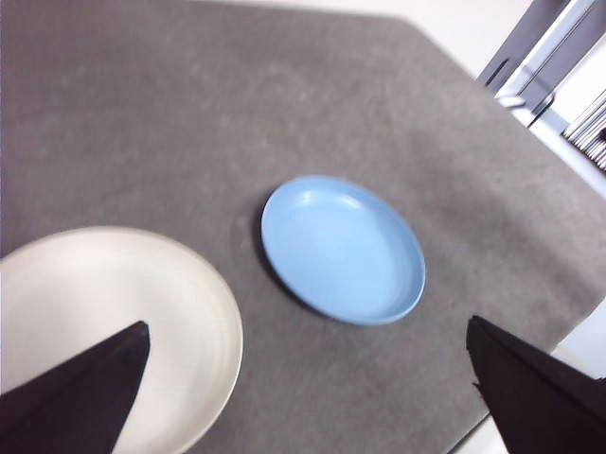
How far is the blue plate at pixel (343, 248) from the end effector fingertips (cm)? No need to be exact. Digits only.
38
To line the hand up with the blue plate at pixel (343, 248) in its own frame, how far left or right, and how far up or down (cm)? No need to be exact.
right 4 and down 13
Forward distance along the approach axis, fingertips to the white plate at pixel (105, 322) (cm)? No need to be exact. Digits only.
20
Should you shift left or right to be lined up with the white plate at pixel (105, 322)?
left
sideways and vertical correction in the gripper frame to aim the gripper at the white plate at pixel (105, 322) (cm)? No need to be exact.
left 17 and down 13
